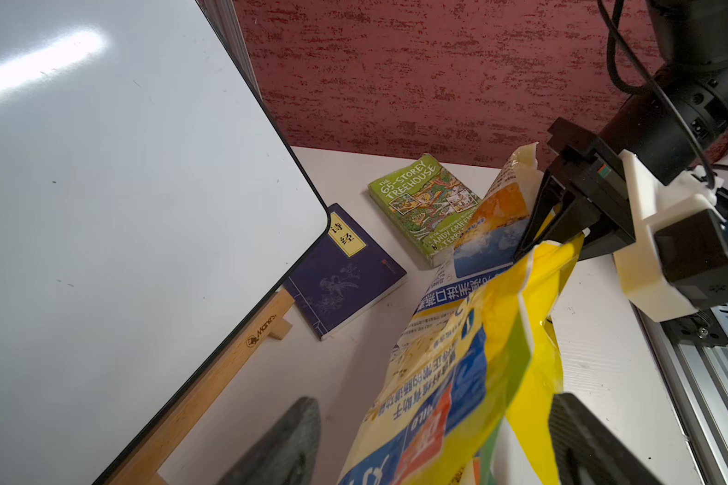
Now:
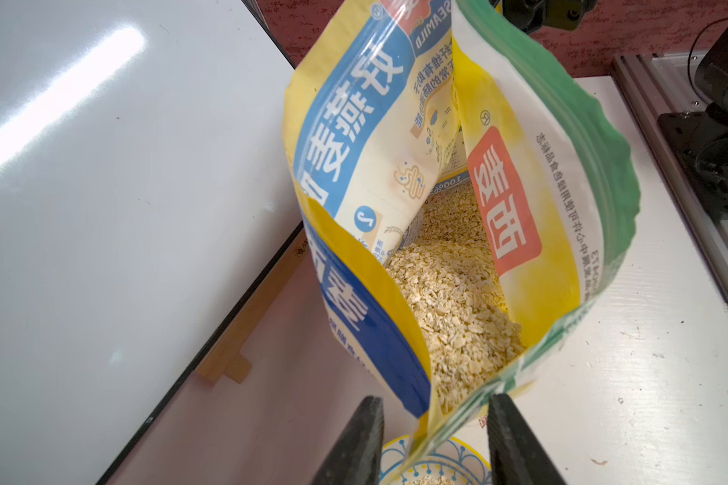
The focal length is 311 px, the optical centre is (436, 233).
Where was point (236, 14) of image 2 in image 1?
[226, 76]
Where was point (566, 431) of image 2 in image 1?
out of view
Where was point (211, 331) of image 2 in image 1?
[123, 446]
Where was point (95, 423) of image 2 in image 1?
out of view
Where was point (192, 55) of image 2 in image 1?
[167, 114]
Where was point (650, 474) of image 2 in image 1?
out of view
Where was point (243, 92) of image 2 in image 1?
[218, 157]
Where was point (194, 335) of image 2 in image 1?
[97, 455]
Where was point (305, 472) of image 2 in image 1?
out of view
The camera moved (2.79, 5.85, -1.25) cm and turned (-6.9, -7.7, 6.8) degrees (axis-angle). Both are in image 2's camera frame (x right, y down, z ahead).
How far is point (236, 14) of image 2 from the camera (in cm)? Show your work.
Same point in image 1: (226, 76)
Lens distortion: small, but non-square pixels can throw off triangulation
Depth by eye ≈ 33.9 cm
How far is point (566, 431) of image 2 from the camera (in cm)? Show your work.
Same point in image 1: out of view, so can't triangulate
Depth by eye ≈ 26.1 cm
